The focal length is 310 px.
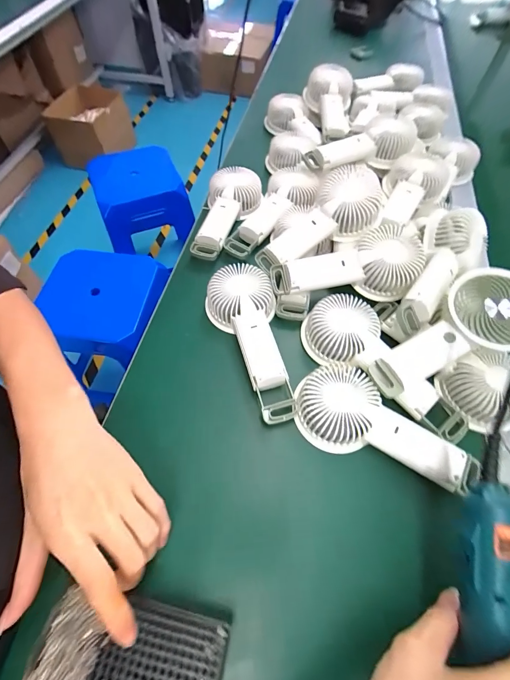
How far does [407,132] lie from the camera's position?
48.1cm

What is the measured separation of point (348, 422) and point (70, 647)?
0.28 m

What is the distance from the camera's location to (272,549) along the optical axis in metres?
0.34

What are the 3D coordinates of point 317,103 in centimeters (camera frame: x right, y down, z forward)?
(11.4, -43.0, 57.2)

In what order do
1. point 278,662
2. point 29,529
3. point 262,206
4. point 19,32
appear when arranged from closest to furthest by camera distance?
point 29,529 < point 278,662 < point 262,206 < point 19,32

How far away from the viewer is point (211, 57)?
2.16 m

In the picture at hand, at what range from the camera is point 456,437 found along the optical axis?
0.32 m

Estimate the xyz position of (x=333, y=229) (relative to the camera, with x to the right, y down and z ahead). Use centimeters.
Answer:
(9.9, -14.0, 39.8)

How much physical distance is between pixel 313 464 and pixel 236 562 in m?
0.13

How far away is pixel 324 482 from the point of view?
1.132 ft

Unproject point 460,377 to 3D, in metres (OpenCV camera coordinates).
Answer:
(0.215, 0.039, 0.329)

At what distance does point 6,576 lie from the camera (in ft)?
0.73

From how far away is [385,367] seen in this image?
1.049 ft

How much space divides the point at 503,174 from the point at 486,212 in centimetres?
22.5

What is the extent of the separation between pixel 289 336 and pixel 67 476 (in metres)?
0.27

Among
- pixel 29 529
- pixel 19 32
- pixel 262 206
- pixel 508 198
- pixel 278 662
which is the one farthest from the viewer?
pixel 508 198

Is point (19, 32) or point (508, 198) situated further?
point (508, 198)

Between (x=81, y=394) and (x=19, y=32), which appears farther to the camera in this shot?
(x=19, y=32)

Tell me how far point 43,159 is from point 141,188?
1206 mm

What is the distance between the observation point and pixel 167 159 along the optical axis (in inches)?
41.66

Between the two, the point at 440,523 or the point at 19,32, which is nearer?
the point at 440,523

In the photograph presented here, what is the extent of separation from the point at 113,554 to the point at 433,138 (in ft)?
2.42

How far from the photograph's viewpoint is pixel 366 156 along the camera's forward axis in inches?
19.08
